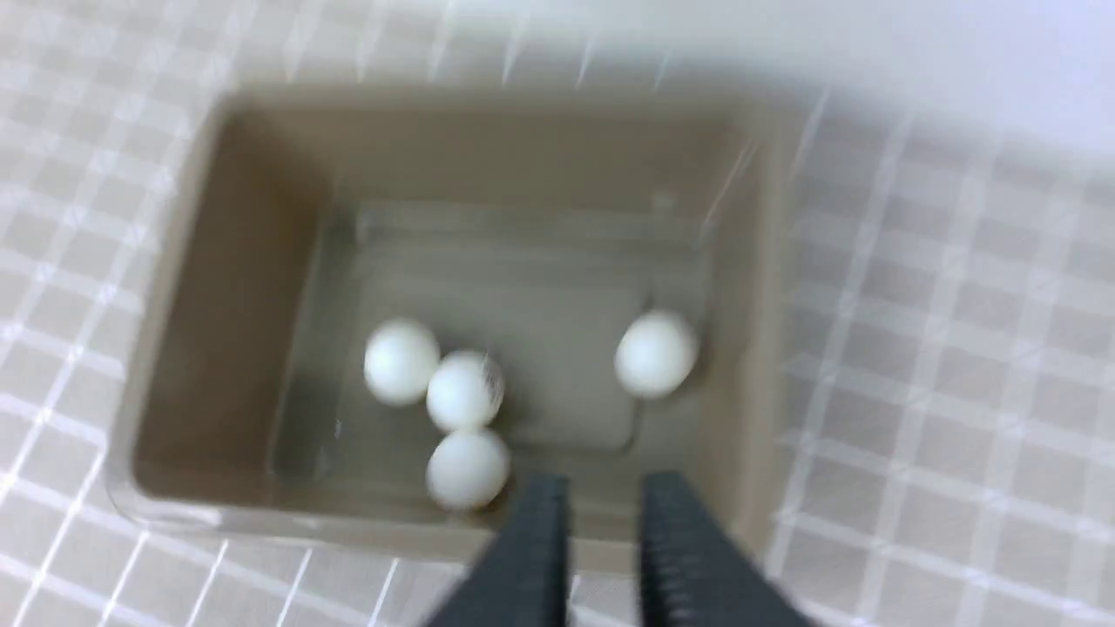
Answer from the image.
Q1. How wide does the printed white ball located at column 656, row 353 measure in centimeters?
A1. roughly 5.0 cm

Q2. Check whether the width of the box is under 40 cm.
A2. yes

Q3. Report the depth value at the printed white ball located at column 656, row 353. [centimeters]
A3. roughly 42.6 cm

